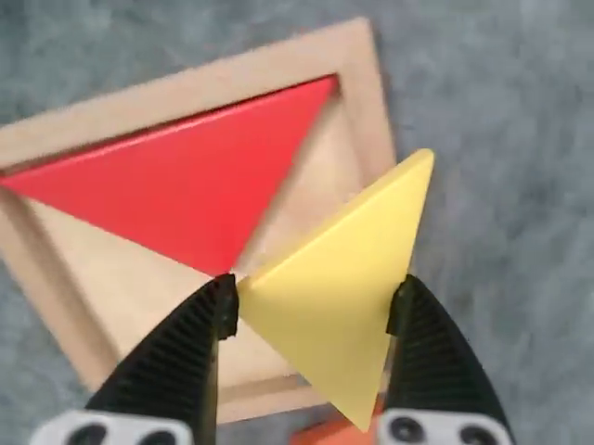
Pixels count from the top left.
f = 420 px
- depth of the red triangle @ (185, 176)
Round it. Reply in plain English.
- Close to 12 cm.
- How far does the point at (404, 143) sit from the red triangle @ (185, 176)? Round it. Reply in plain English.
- It's about 6 cm.
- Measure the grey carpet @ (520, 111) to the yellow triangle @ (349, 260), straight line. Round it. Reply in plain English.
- Just about 7 cm.
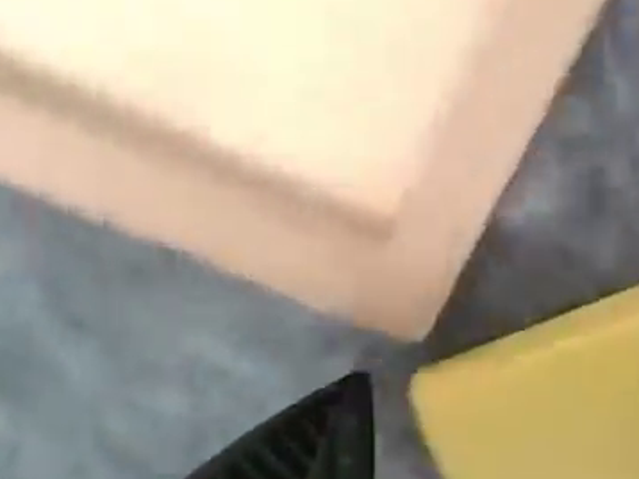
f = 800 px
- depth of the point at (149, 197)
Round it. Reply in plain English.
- Close to 11 cm.
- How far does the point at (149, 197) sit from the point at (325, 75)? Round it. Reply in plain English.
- It's about 3 cm.
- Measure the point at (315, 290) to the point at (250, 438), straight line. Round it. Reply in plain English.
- Just about 2 cm.
